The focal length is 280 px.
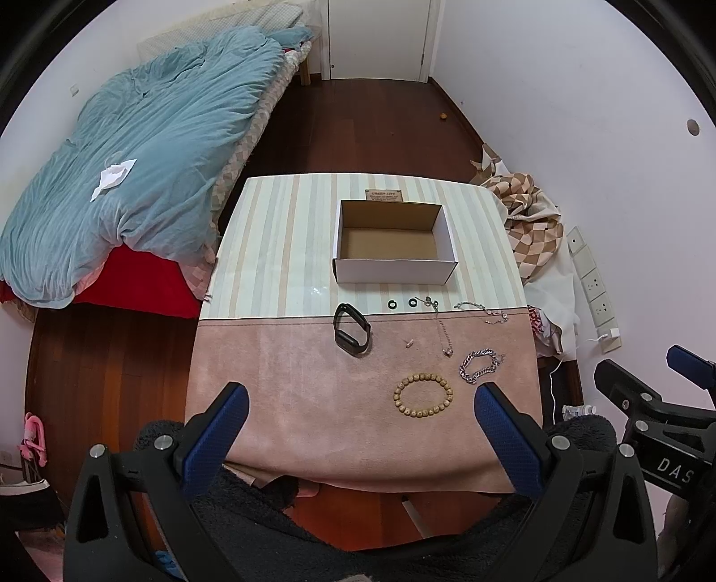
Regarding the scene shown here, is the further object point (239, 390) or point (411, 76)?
point (411, 76)

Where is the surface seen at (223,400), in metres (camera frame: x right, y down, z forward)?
(-0.050, 0.036, 0.089)

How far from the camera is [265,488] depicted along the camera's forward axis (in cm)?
37.2

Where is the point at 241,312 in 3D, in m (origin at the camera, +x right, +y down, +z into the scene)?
(-0.188, 0.014, 0.412)

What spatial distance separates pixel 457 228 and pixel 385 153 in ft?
3.31

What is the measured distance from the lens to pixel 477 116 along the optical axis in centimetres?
125.9

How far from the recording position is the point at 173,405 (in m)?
0.73

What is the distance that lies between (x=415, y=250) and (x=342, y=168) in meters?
0.95

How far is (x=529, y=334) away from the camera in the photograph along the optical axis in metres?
0.41

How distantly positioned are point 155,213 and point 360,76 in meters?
2.33

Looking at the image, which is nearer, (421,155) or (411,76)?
(421,155)

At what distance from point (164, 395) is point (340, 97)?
6.855ft

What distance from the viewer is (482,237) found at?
0.49m

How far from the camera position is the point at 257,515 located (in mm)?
259

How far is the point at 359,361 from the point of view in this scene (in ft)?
1.27

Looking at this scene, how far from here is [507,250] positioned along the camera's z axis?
482 millimetres

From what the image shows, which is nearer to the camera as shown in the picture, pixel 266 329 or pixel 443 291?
pixel 266 329

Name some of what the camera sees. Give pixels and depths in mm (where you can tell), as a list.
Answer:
- thin pendant chain [443,334]
- pink cloth [291,381]: 371 mm
- tiny charm [408,344]: 397 mm
- black watch band [352,336]
- silver link bracelet [479,365]
- striped cloth [287,233]: 480 mm
